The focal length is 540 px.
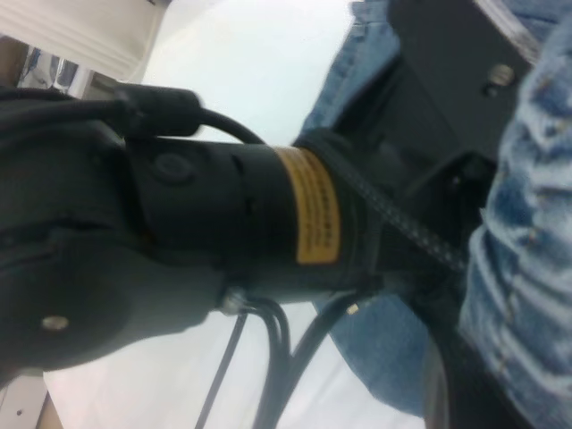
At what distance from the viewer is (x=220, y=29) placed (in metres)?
0.611

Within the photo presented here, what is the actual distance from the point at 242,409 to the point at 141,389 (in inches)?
7.02

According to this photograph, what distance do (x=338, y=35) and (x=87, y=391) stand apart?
1.716 ft

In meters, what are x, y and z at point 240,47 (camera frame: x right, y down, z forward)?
(-0.041, -0.177, 0.564)

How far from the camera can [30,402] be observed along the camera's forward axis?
2.824m

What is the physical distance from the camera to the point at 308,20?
47.4cm

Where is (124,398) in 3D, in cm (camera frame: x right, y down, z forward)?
(-17.1, 19.7, 60.0)

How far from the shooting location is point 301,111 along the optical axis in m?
0.455

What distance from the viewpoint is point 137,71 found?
852mm

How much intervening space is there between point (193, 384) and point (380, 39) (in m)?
0.338

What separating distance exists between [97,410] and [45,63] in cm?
139.0

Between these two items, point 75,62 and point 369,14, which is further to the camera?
point 75,62

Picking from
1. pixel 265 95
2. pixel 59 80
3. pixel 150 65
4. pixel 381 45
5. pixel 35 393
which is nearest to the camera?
pixel 381 45

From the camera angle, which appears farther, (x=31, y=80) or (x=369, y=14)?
(x=31, y=80)

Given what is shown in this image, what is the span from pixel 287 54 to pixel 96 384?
1.493 feet

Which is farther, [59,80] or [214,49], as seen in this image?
[59,80]

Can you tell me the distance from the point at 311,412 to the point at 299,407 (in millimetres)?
12

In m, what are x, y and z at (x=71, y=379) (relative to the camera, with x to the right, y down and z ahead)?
(-0.281, 0.215, 0.734)

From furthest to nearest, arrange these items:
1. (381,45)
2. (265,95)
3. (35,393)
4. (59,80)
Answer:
(35,393), (59,80), (265,95), (381,45)

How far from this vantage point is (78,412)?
27.15 inches

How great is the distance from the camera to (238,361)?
0.460 m

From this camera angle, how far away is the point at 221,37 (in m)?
0.605

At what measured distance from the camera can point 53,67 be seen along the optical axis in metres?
1.581
